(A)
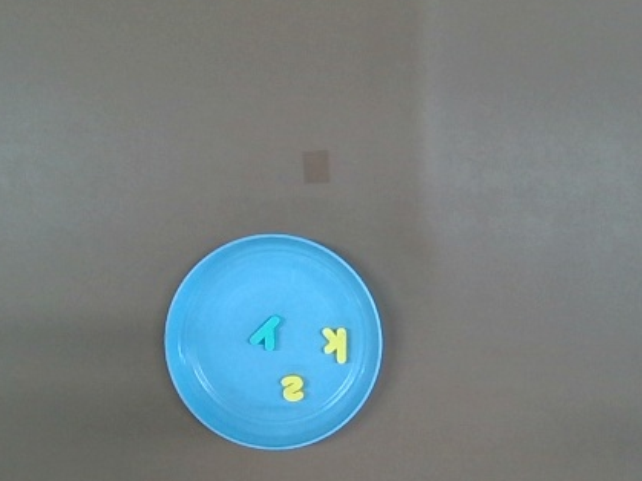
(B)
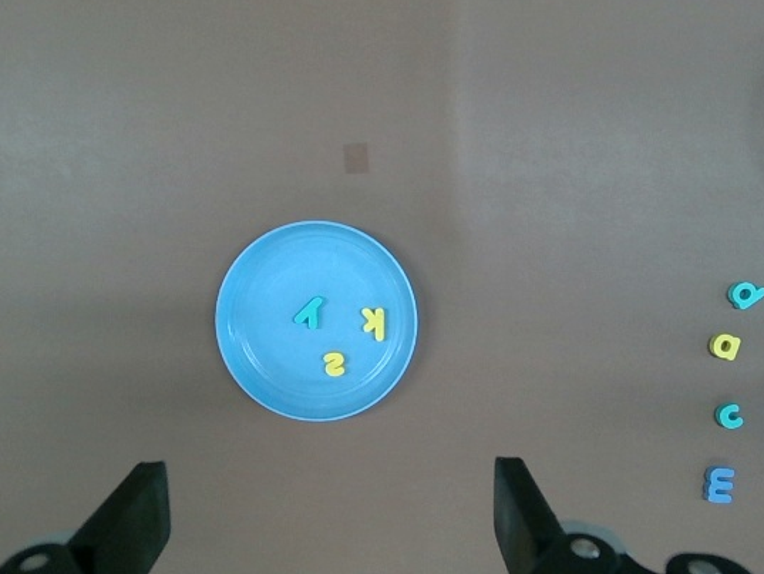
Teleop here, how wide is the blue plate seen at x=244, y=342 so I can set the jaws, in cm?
approx. 20 cm
